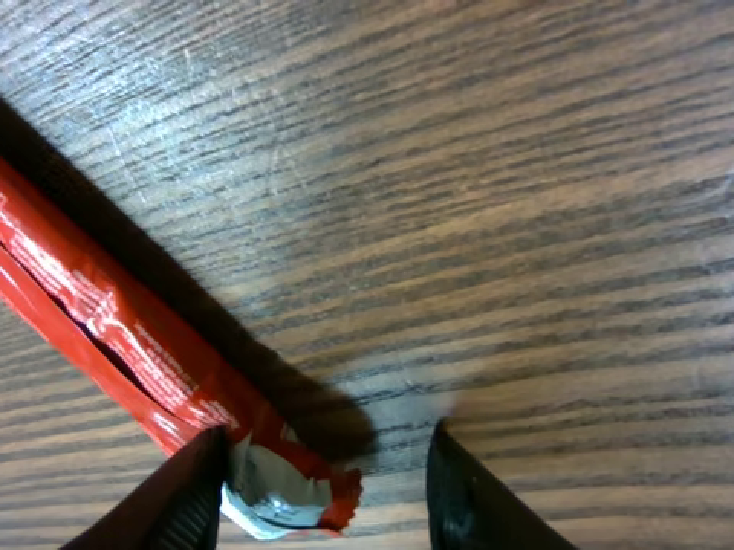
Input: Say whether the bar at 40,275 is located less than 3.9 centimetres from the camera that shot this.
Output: No.
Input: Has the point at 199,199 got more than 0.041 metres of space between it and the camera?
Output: Yes.
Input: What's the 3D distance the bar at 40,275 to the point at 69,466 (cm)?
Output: Approx. 7.2 centimetres.
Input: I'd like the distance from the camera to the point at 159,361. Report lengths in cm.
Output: Approx. 8.8 centimetres.
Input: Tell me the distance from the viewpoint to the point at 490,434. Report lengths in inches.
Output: Approx. 3.6 inches.
